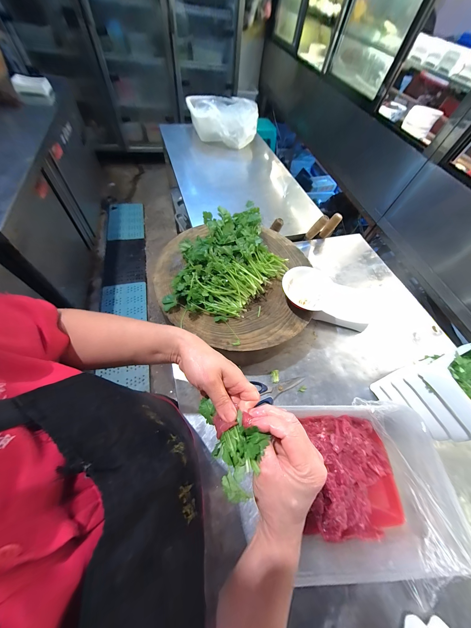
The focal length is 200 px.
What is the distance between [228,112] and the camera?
3.140 feet

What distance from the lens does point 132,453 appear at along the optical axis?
19.8 cm

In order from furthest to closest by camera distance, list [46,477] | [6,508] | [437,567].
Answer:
[437,567]
[46,477]
[6,508]

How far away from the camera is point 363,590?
330mm

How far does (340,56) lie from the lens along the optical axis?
1.325 meters

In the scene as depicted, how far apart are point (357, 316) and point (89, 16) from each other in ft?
9.264

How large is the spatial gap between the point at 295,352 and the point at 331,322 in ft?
0.466

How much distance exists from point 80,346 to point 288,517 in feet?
1.016

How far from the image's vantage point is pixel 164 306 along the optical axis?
0.439 metres

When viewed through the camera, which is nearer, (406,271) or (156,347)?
(156,347)

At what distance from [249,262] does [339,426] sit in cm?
39.4

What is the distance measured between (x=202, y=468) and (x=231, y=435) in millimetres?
235

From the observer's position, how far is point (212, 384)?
0.233 meters

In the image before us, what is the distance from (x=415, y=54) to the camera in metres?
1.131

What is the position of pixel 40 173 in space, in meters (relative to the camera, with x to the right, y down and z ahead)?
(-0.865, -0.625, 0.901)

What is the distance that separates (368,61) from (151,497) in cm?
197.7

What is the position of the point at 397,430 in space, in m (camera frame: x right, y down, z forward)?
(0.338, 0.244, 0.425)

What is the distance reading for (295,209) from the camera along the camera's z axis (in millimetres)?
899

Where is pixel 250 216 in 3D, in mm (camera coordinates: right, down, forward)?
(38, -242, 506)

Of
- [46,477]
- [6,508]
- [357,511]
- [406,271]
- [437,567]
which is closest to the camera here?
[6,508]

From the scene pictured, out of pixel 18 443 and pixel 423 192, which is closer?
pixel 18 443

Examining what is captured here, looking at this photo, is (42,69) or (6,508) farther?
(42,69)

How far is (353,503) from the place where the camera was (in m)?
0.377
